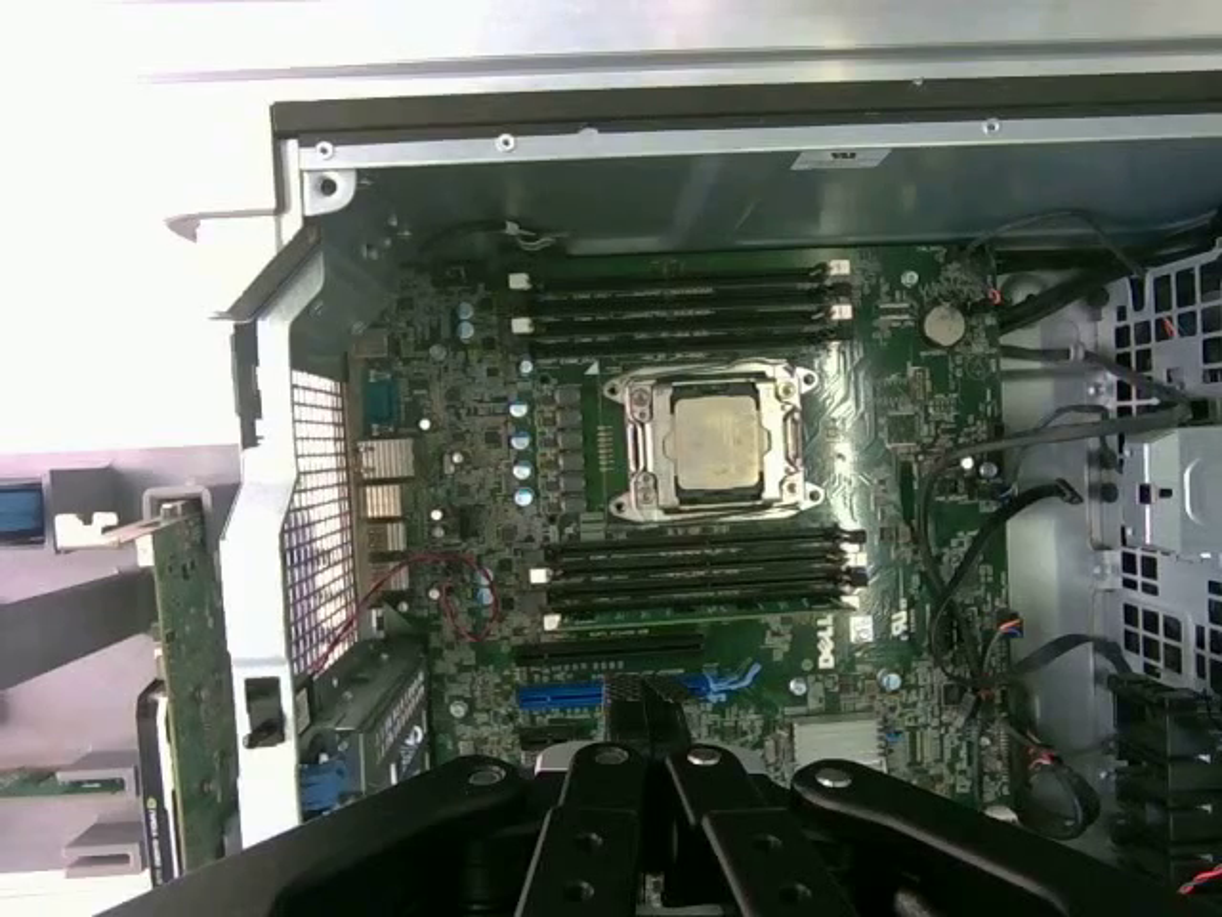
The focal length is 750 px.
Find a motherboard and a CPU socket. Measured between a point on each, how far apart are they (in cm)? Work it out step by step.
Motherboard: at (638, 463), depth ≈ 35.5 cm
CPU socket: at (715, 430), depth ≈ 35.3 cm
Gap in the image plane ≈ 3.9 cm
Depth gap = 35.5 − 35.3 = 0.2 cm
Distance = √(gap in the image plane² + depth gap²) = √(3.9² + 0.2²) = 3.9 cm
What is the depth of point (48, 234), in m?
0.366
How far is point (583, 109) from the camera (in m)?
0.203
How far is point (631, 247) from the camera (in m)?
0.347
